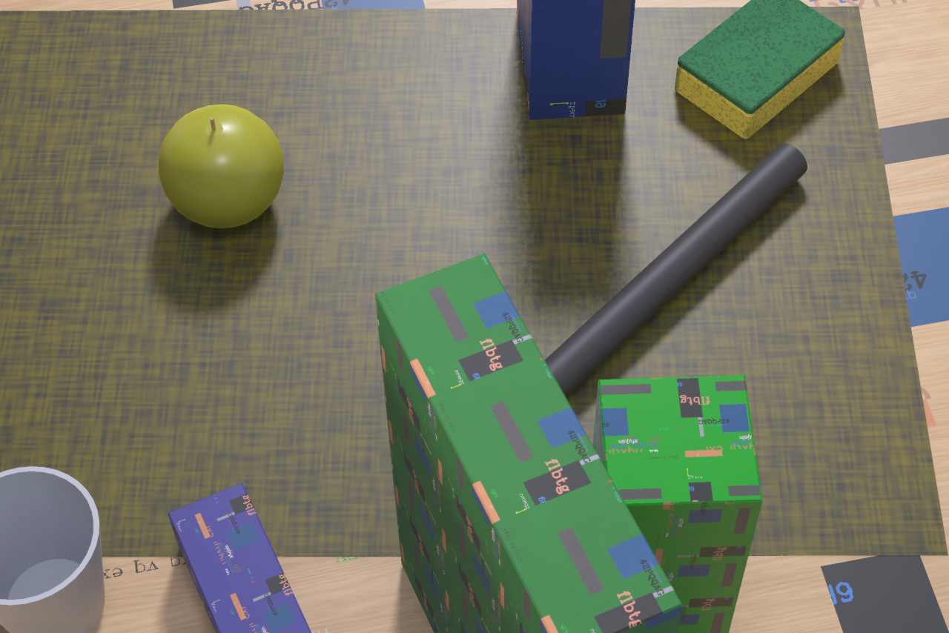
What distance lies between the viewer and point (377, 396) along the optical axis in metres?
1.075

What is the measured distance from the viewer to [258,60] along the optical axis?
1.230 meters

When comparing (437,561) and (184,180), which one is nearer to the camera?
(437,561)

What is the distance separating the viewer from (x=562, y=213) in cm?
115.2

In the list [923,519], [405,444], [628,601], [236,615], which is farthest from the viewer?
[923,519]

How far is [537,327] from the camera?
110.2 cm

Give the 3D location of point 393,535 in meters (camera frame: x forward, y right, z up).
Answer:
(1.022, -0.047, -0.126)

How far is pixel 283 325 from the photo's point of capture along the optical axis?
1105 millimetres

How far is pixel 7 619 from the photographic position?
0.935 metres

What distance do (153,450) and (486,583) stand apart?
337mm

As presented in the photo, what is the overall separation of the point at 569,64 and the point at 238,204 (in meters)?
0.233

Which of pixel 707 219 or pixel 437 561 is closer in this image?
pixel 437 561

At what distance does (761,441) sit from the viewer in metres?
1.054

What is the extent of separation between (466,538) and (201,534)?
238 millimetres

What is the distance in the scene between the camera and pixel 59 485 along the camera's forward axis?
957 mm

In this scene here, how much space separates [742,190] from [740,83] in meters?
0.085

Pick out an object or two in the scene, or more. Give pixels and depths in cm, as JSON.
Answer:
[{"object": "sponge", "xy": [758, 62], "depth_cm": 118.1}]

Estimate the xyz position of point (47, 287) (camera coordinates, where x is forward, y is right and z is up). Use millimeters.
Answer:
(1123, -270, 18)
